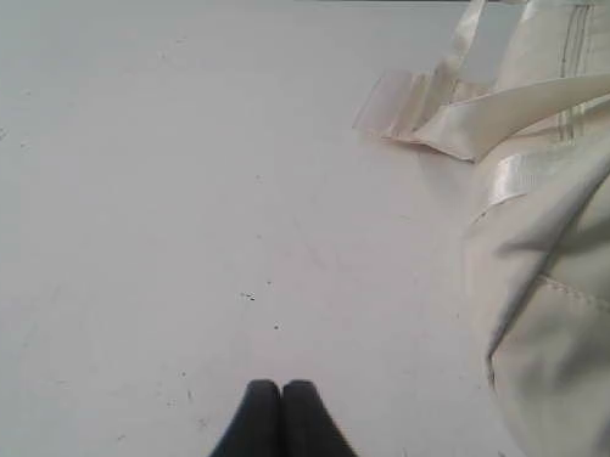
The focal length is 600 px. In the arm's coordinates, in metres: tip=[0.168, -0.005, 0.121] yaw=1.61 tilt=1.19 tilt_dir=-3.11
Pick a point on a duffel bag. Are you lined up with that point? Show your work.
Duffel bag: at (578, 315)
Going straight down, the gripper lands: below the picture
Gap right in the picture ≈ 0.115 m
Gap up in the picture ≈ 0.088 m
Picture right, in the arm's axes = (cos(yaw), sin(yaw)) = (cos(1.61), sin(1.61)) = (-0.039, 0.999)
Picture up, in the arm's axes = (-sin(yaw), cos(yaw)) = (-0.999, -0.039)
Move = gap right × picture right + gap up × picture up = 0.115 × (-0.039, 0.999) + 0.088 × (-0.999, -0.039) = (-0.092, 0.111) m
New position = tip + move = (0.168, -0.005) + (-0.092, 0.111) = (0.076, 0.106) m
Length of the move = √((-0.092)² + 0.111²) = 0.144 m
Lined up (within 0.02 m)? 0.144 ≥ 0.02, so no
